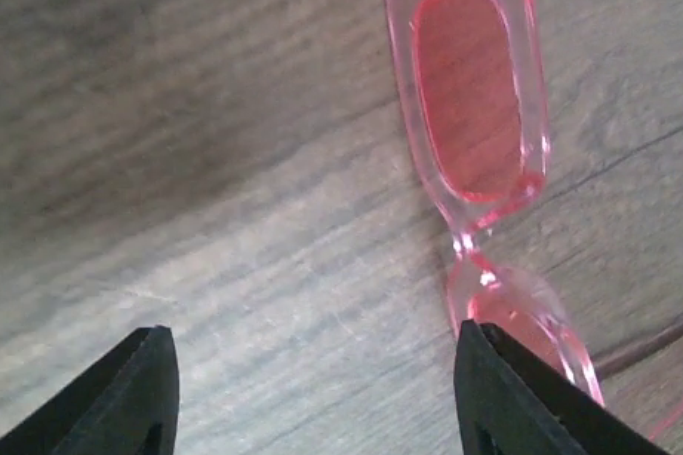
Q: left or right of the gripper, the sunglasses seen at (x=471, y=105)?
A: right
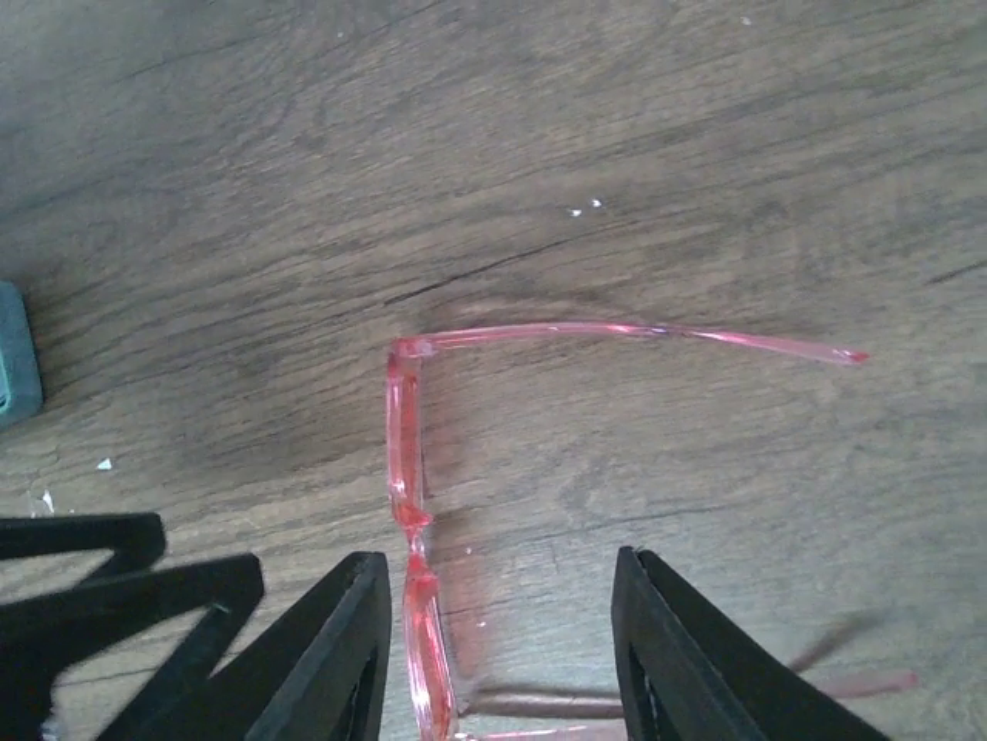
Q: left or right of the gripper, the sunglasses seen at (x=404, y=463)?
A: left
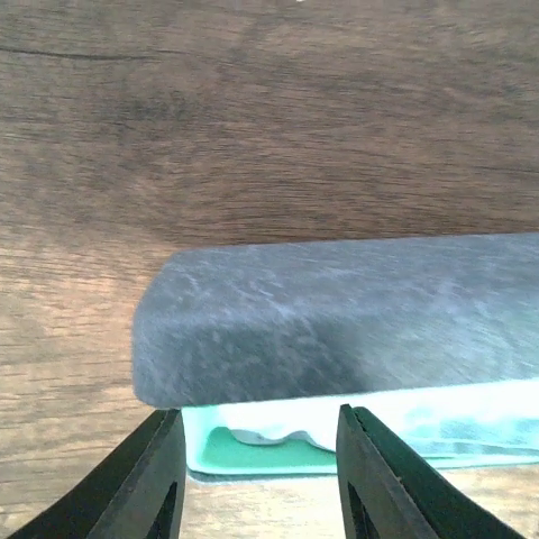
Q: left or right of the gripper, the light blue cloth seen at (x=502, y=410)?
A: right
